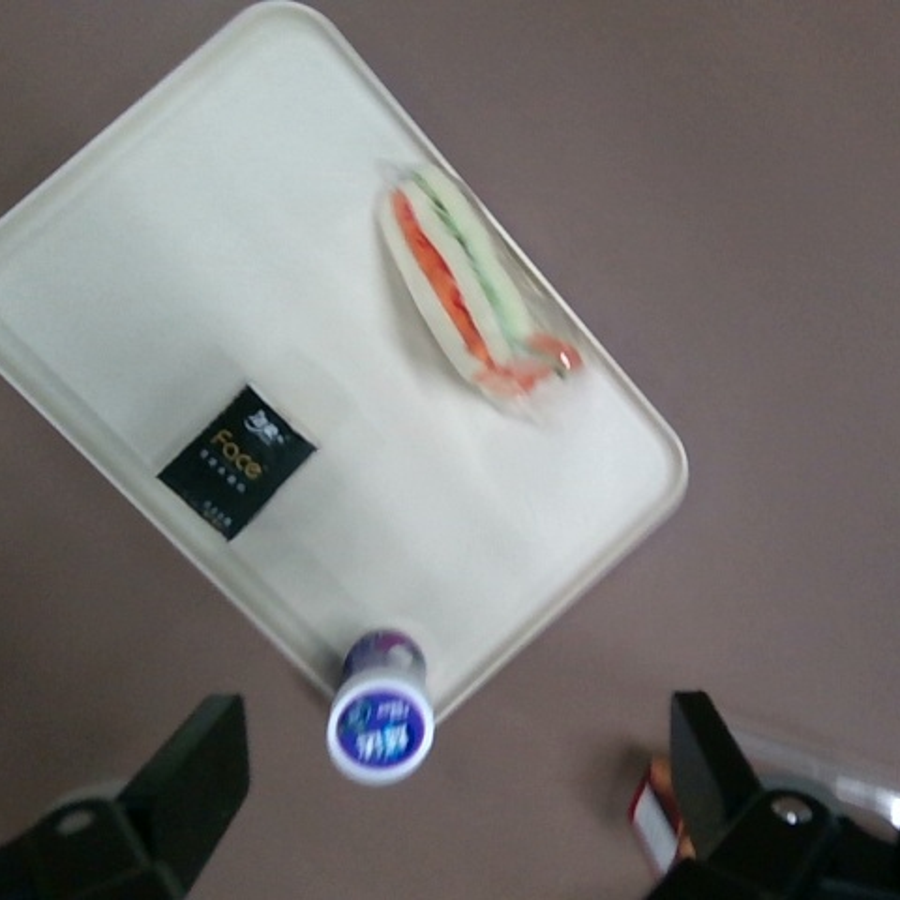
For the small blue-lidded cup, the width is 52 mm.
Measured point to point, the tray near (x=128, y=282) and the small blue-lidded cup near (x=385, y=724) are 285 mm apart.
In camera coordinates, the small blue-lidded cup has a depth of 371 mm.
